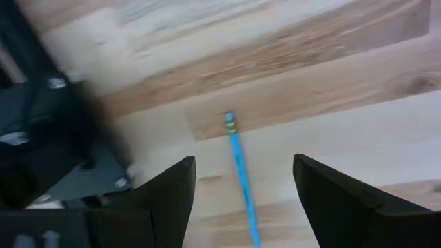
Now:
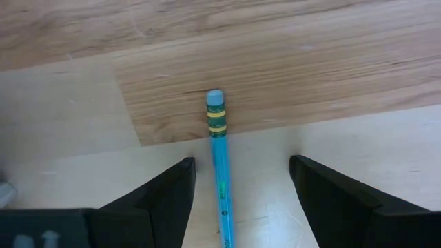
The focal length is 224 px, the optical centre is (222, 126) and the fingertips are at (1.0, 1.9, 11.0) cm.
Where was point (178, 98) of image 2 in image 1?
[212, 117]
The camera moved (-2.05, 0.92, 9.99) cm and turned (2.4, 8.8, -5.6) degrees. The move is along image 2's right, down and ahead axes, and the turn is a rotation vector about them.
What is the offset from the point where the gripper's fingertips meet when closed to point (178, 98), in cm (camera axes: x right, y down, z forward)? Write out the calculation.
Same point in image 1: (212, 117)
Lens distortion: small
With the camera's turn undone = (212, 117) rotated by (-2.4, -8.8, 5.6) degrees = (178, 124)
Shift in y = 124 - 98 = 26 px
Pixels from centre = 124 - 126 = -2 px
Depth = (focal length * move down - pixels from centre * move ahead) / shift = (224 * 0.92 - (-2) * 9.99) / 26 = (206.08 - (-19.98)) / 26 = 226.06 / 26 = 8.7 cm
Right of the camera = (x - centre x) * depth / focal length = (178 - 222) * 8.7 / 224 = -1.7 cm
Down from the camera = (y - centre y) * depth / focal length = (98 - 126) * 8.7 / 224 = -1.1 cm
From the fingertips = (right, down, depth) - fingertips = (-1.7, -1.1, 8.7) - (1.0, 1.9, 11.0) = (-2.7, -3.0, -2.3) cm
Between the fingers? no
